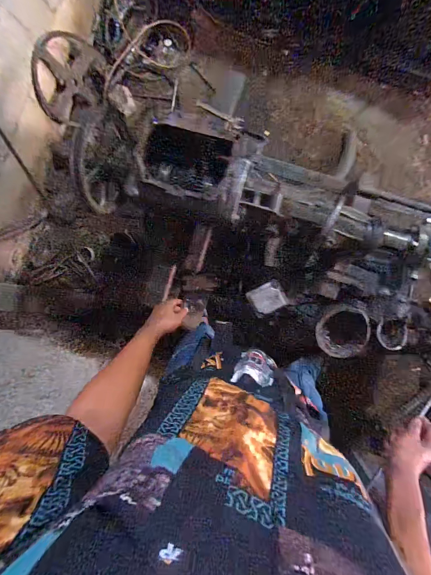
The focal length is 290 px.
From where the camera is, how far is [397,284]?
2.071 feet

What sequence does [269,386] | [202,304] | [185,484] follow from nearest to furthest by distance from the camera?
[185,484]
[269,386]
[202,304]

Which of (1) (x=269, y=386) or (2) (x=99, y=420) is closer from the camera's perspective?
(2) (x=99, y=420)

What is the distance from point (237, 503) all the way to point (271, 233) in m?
0.585

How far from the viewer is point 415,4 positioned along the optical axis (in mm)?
1110

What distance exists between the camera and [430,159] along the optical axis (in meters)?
1.315

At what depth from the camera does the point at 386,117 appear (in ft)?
4.402

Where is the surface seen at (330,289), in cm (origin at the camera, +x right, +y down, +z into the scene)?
(26.7, 0.5, 66.4)

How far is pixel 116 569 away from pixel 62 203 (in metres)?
1.551

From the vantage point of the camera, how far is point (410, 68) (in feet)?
4.028

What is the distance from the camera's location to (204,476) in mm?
229

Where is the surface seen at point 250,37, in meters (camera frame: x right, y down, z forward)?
(0.159, -1.131, 1.294)

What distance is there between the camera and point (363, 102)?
1.302 meters

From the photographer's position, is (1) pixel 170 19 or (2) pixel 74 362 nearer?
(2) pixel 74 362

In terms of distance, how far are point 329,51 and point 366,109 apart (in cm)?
30.1

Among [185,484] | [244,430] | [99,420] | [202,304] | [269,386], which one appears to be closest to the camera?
[185,484]

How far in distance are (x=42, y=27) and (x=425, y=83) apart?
61.91 inches

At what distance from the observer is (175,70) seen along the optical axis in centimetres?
134.9

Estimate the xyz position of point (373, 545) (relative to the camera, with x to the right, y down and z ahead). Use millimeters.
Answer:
(131, 213, 236)

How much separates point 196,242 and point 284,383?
0.398m

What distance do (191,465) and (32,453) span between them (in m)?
0.138

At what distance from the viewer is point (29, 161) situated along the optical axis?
1.223 meters

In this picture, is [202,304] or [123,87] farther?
[123,87]
